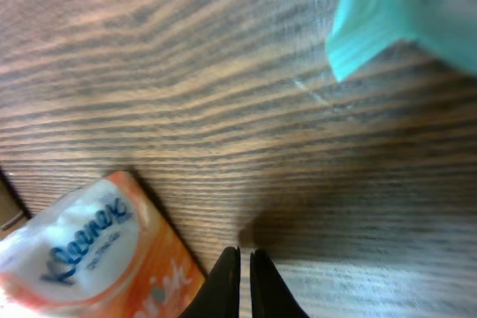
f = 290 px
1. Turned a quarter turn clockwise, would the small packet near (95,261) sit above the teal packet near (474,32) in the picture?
yes
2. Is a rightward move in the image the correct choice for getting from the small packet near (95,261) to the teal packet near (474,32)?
yes
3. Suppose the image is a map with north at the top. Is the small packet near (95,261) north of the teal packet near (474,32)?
no
